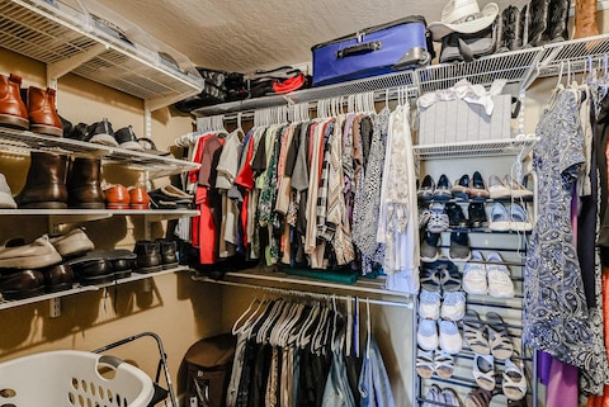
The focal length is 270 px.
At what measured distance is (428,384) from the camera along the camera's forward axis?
143cm

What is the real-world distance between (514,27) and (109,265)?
200 centimetres

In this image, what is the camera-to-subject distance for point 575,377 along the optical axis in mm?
795

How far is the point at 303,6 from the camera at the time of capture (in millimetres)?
1420

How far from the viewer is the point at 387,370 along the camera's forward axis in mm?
1561

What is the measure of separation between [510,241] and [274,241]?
1236 mm

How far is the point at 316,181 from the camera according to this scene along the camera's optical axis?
1.31 metres

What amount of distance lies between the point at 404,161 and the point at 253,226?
853 mm

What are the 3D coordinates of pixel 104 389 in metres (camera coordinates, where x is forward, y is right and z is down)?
(1.13, -0.74, 0.71)

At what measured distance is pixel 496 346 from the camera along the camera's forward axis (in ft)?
3.57

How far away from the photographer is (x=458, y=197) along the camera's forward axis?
3.80ft

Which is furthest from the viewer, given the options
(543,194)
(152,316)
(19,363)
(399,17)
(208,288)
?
(208,288)

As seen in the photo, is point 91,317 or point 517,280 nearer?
point 517,280

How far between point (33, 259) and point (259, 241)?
2.74ft

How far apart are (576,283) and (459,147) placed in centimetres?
71

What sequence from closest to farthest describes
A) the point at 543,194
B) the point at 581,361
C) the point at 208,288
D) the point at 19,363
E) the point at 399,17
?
the point at 581,361
the point at 543,194
the point at 19,363
the point at 399,17
the point at 208,288

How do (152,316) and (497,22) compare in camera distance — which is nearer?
(497,22)

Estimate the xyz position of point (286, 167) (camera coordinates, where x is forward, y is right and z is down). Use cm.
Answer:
(140, -7, -17)

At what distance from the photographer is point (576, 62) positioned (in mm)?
1075

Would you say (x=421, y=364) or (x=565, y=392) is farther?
(x=421, y=364)

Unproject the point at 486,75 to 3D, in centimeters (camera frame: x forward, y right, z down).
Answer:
(127, 92, -64)

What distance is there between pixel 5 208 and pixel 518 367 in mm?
2024

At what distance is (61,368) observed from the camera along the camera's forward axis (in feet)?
4.02
